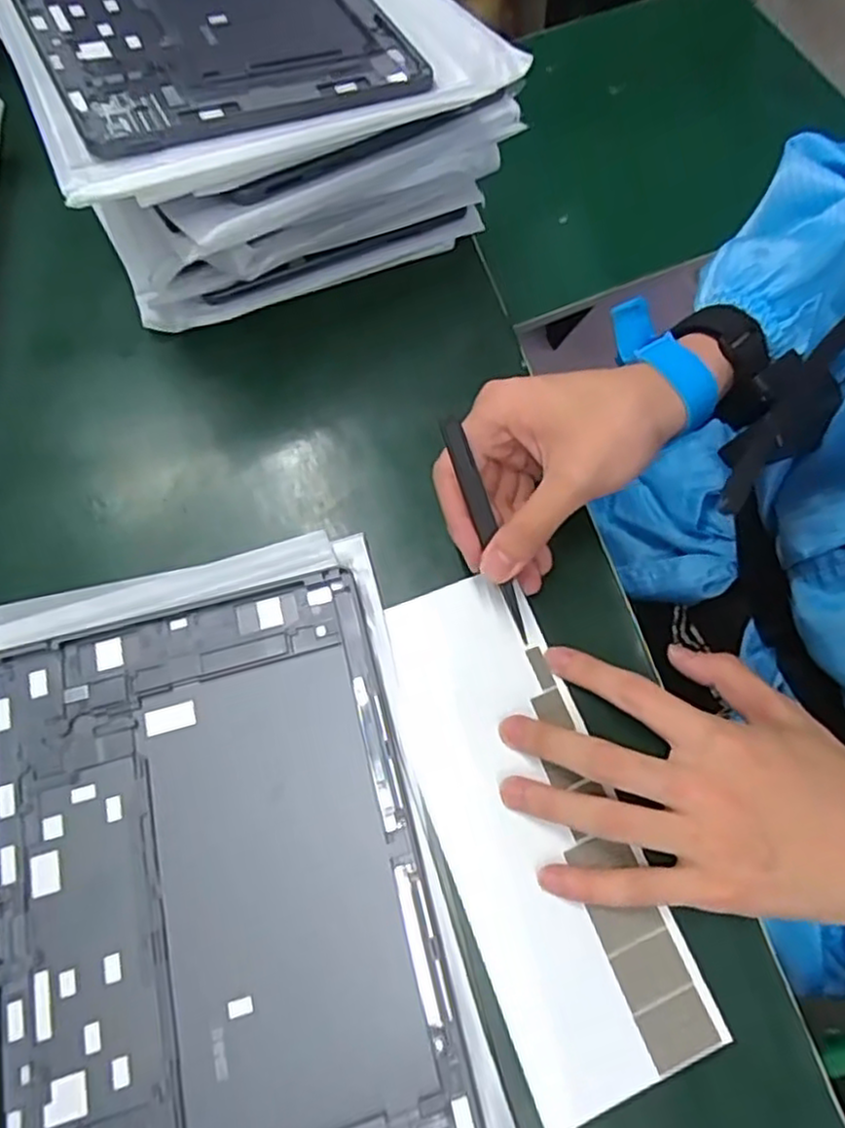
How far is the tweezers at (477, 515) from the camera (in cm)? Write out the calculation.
Opposite edges: (448, 418), (521, 635)
True size parallel to the image plane ≈ 10.9 cm
Size in the image = √((521 - 448)² + (635 - 418)²) = 229 px
Focal length ≈ 710 px
Distance from the camera = focal length · true size / size in the image = 710 · 10.9 / 229 = 33.8 cm
